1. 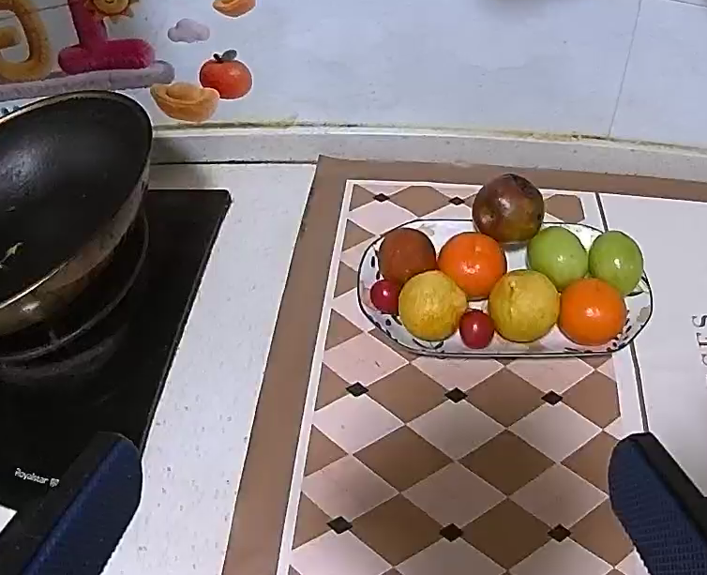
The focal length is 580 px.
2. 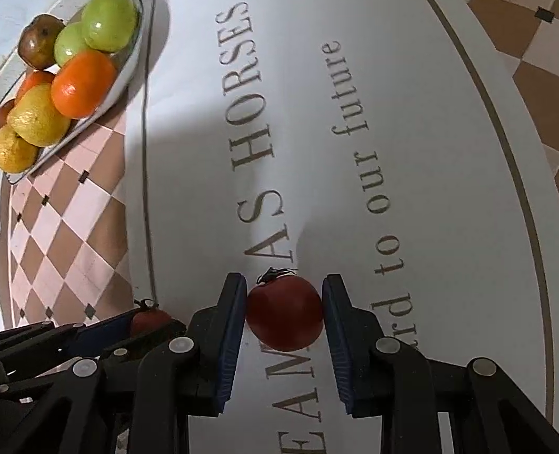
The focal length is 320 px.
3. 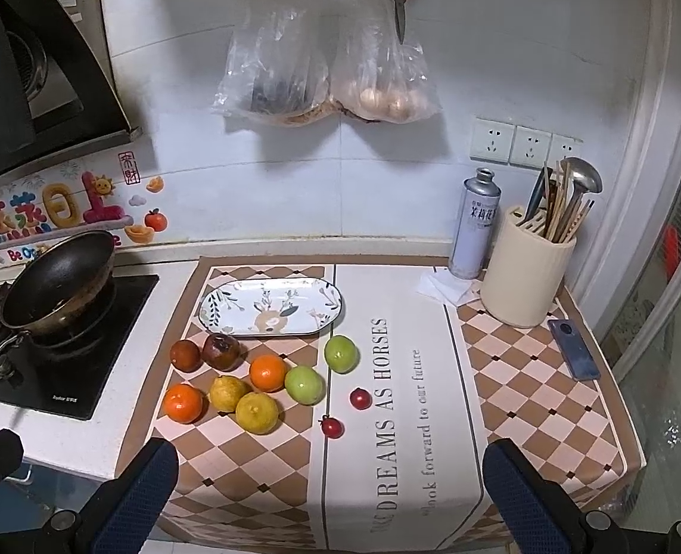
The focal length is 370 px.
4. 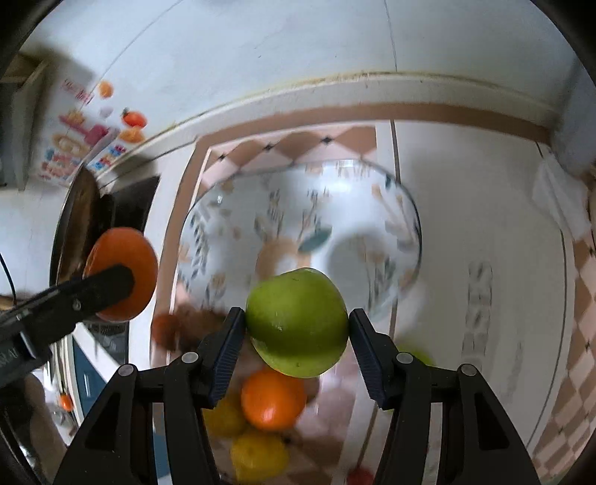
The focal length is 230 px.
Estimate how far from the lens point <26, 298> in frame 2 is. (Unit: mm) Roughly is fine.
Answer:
289 mm
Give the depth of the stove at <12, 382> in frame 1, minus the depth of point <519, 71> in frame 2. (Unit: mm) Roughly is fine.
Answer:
365 mm
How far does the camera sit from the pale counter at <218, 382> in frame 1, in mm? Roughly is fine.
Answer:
497 mm
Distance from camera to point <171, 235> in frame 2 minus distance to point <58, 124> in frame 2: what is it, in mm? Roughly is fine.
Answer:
-33 mm
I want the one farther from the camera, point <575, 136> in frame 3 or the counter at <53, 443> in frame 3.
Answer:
point <575, 136> in frame 3
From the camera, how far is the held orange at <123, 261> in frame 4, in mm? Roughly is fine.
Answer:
106 mm
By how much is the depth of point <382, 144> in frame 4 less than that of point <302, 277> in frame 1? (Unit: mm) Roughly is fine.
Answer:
334 mm
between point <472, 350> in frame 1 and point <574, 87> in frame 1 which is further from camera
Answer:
point <574, 87> in frame 1
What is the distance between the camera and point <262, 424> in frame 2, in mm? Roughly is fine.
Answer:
167 mm
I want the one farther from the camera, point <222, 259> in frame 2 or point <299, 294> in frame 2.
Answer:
point <222, 259> in frame 2
